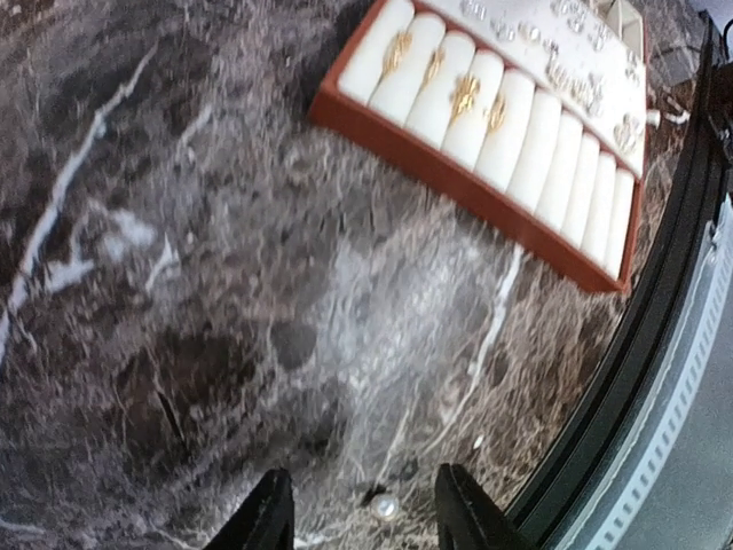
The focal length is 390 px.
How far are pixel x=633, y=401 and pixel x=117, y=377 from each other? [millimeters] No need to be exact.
258 mm
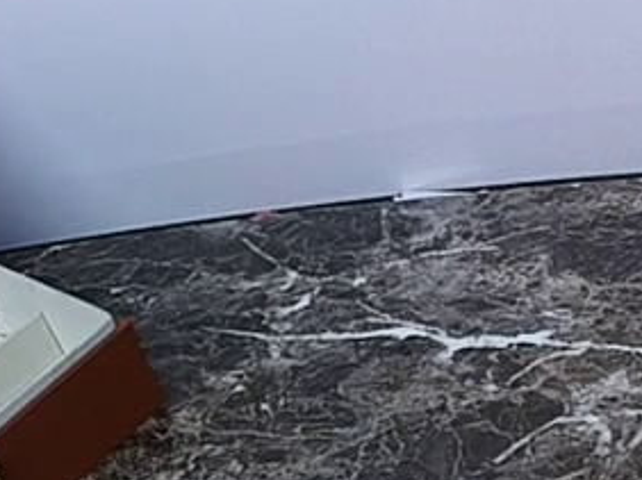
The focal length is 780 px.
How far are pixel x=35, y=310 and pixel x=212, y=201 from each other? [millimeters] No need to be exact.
179 mm
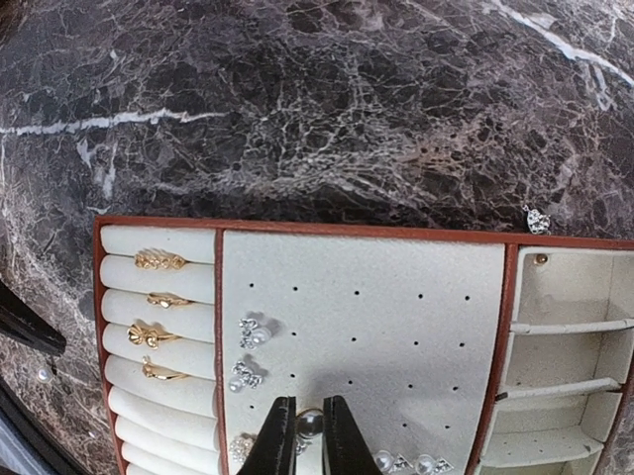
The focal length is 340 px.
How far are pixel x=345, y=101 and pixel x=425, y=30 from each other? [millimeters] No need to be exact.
46 mm
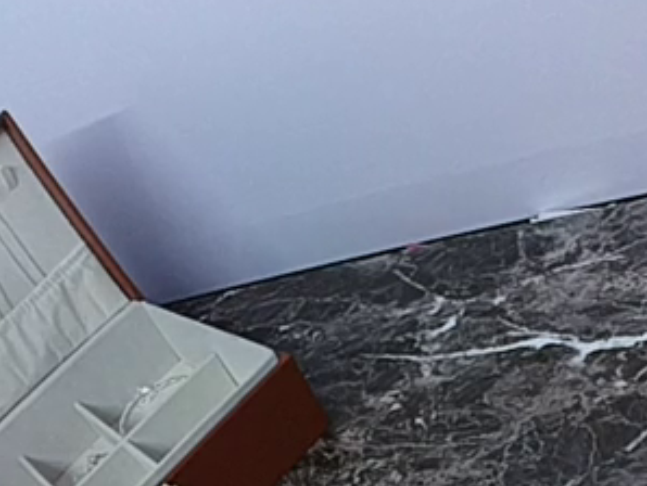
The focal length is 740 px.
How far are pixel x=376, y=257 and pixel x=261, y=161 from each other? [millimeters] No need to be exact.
118 mm
